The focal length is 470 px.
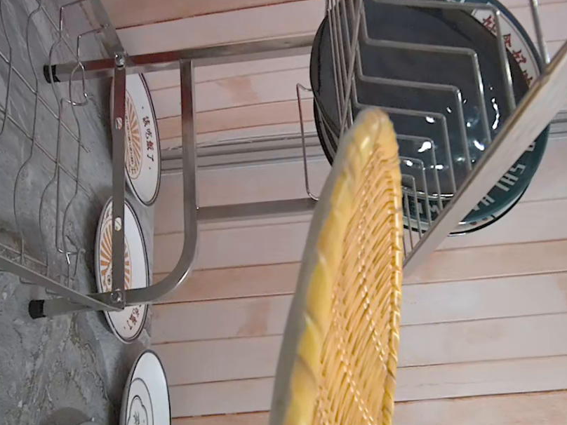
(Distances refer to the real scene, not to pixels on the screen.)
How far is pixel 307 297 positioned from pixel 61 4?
0.576m

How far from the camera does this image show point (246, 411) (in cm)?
75.4

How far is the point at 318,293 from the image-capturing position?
89 millimetres

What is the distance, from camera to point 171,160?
918 mm

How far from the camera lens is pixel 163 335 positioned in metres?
0.809

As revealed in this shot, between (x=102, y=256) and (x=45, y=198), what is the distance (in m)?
0.122

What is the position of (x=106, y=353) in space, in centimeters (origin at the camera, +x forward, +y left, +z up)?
(55.4, 21.7, -16.3)

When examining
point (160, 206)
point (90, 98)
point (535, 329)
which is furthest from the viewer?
point (160, 206)

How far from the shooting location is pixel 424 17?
41.0cm

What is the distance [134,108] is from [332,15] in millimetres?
478

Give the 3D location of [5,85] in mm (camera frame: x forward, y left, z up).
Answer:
(418, 242, 100)

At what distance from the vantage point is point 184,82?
477mm

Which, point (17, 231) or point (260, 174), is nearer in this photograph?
point (17, 231)

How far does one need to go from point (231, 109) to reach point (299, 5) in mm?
225

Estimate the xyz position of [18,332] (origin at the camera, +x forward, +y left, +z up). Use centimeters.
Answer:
(38.4, 22.5, -9.6)

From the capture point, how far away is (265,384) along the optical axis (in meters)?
0.771

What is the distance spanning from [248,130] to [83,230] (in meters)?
0.434

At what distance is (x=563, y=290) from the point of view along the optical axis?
819 mm

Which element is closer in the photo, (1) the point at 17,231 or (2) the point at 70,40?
(1) the point at 17,231

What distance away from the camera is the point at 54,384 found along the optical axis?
0.429 metres

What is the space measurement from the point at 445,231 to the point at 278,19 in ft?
1.669

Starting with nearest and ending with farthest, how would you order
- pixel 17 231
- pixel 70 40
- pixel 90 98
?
pixel 17 231
pixel 70 40
pixel 90 98

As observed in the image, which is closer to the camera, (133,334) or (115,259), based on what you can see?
(115,259)
